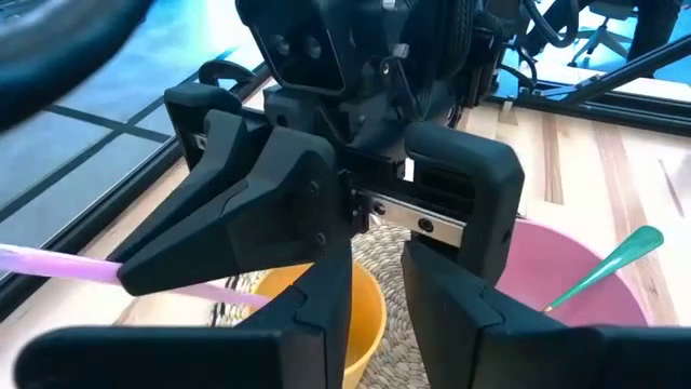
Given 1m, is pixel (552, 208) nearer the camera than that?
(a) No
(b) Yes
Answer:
(b) Yes
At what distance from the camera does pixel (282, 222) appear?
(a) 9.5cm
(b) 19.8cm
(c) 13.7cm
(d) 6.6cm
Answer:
(c) 13.7cm
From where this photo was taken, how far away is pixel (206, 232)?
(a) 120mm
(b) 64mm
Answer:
(a) 120mm
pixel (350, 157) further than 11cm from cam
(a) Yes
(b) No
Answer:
(a) Yes
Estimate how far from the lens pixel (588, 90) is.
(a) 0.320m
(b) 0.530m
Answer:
(b) 0.530m
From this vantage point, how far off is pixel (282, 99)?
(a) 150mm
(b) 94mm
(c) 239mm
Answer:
(a) 150mm
